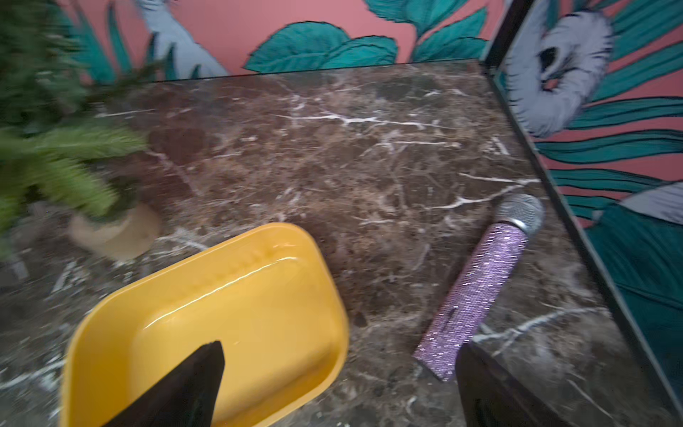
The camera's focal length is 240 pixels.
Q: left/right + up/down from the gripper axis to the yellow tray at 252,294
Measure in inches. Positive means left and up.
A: 4.2, -4.8
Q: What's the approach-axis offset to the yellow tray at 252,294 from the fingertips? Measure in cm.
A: 16.2
